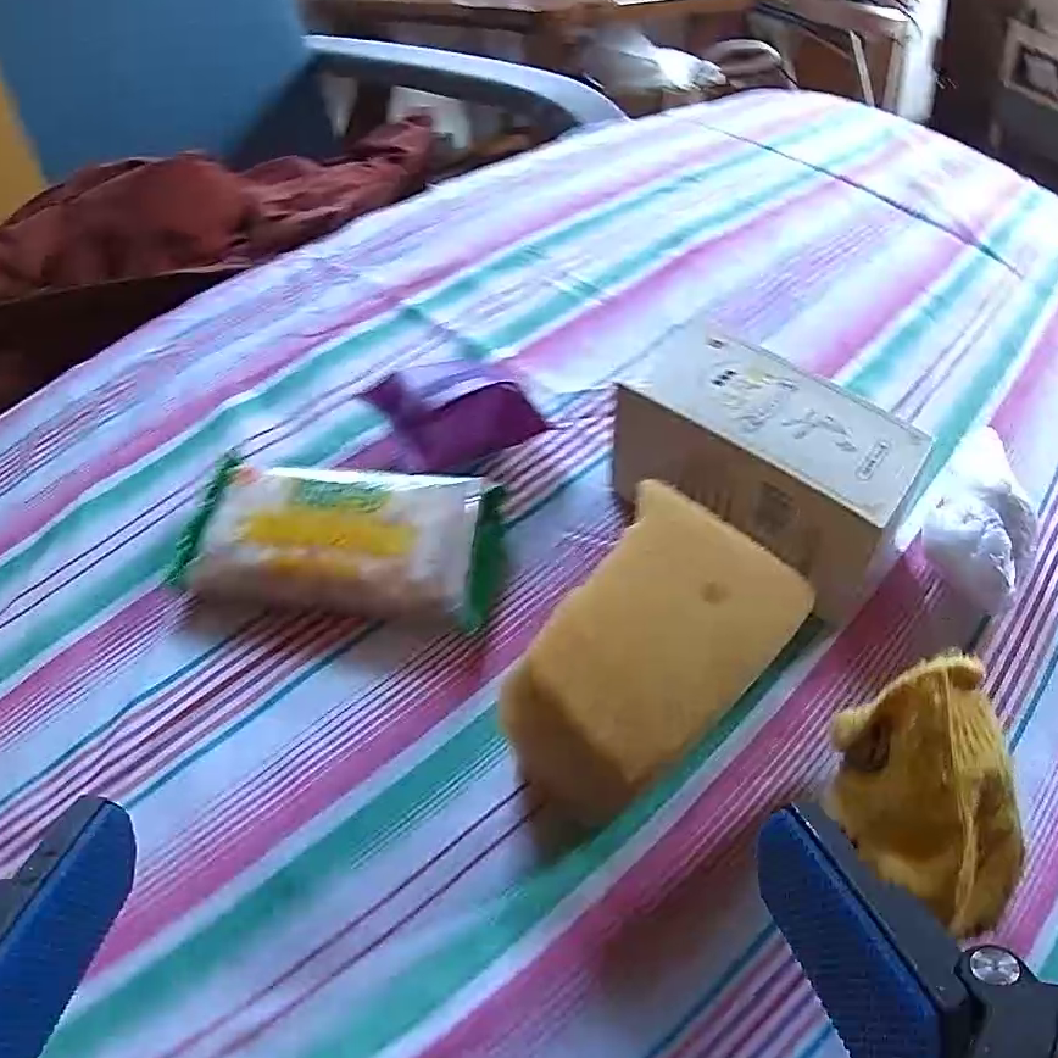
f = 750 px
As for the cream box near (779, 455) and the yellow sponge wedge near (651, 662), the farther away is the cream box.
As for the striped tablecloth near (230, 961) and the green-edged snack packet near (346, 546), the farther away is the green-edged snack packet.
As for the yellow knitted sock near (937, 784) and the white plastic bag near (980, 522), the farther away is the white plastic bag.
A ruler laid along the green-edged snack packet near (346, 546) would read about 0.103 m.
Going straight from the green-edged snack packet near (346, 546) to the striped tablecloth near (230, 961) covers 0.131 m.
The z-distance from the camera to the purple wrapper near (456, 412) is 0.260 m.
